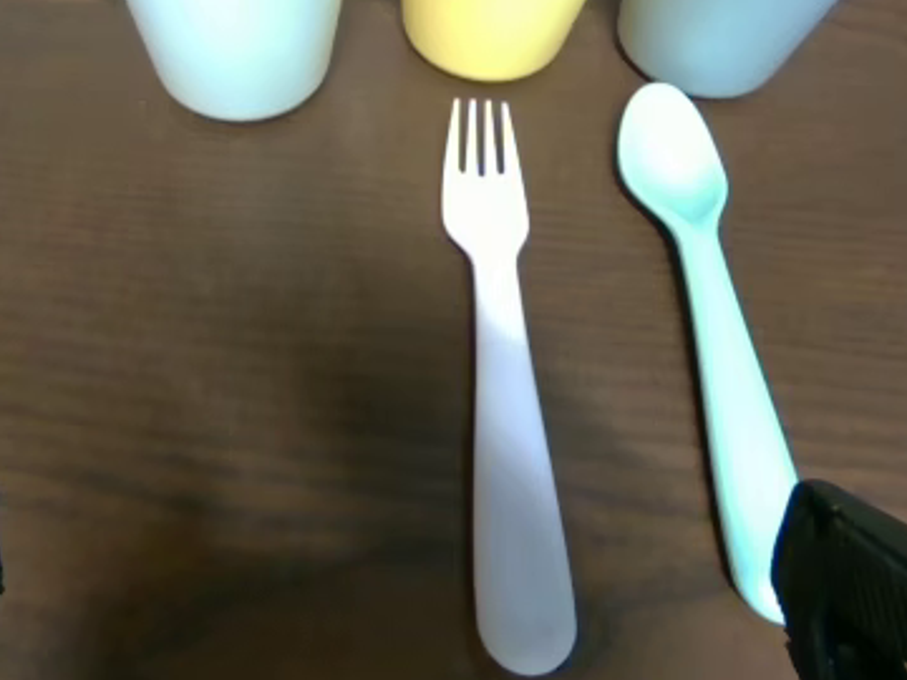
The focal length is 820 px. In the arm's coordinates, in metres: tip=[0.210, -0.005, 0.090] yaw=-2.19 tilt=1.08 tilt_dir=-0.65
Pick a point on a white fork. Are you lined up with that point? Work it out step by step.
White fork: at (517, 540)
Spot straight below the gripper: (340, 663)
Error right in the picture ≈ 0.040 m
Error up in the picture ≈ 0.026 m
Picture right, in the arm's axes = (cos(yaw), sin(yaw)) = (cos(-2.19), sin(-2.19)) = (-0.580, -0.814)
Picture up, in the arm's axes = (-sin(yaw), cos(yaw)) = (0.814, -0.580)
Move = error right × picture right + error up × picture up = 0.040 × (-0.580, -0.814) + 0.026 × (0.814, -0.580) = (-0.002, -0.048) m
Target = tip + move = (0.210, -0.005) + (-0.002, -0.048) = (0.208, -0.053) m
Length of the move = √((-0.002)² + (-0.048)²) = 0.048 m
Lined up (within 0.02 m)? 0.048 ≥ 0.02, so no
